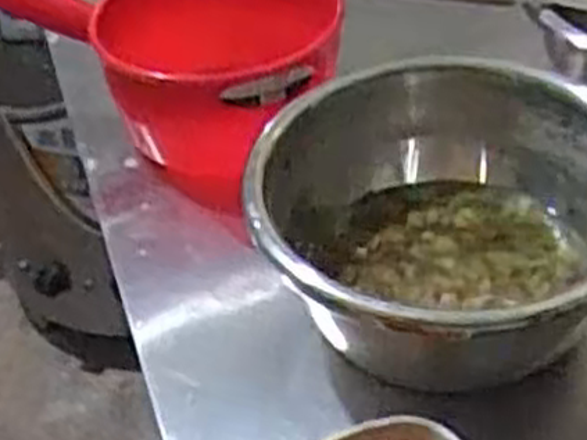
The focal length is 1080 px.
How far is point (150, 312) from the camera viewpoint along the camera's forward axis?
0.681m

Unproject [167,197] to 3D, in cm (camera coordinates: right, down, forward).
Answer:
(-9.1, -1.6, 77.4)

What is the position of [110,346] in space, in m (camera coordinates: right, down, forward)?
(-0.285, 0.196, 1.661)

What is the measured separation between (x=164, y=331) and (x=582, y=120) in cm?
29.0

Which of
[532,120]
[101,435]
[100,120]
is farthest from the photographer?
[101,435]

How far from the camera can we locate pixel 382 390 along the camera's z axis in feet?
2.129

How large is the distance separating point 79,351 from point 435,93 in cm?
114.3

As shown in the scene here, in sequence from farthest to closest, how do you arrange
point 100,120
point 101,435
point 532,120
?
point 101,435 → point 100,120 → point 532,120

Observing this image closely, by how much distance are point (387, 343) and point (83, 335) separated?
116.9cm

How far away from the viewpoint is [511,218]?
70.9 cm

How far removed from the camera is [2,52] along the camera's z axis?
130.6 cm

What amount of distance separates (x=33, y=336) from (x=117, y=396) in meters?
0.202

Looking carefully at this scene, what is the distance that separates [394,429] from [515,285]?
0.161 meters

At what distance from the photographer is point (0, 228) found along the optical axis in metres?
1.678

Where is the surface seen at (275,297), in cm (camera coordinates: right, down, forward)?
(-1.1, 4.9, 67.2)

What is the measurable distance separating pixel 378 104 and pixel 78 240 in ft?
3.007

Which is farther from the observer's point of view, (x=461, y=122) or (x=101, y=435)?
(x=101, y=435)

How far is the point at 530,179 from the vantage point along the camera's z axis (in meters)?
0.712

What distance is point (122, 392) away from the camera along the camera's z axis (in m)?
1.665

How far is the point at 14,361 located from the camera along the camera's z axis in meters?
1.737

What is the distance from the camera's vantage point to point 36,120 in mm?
1346

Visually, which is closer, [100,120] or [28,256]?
[100,120]
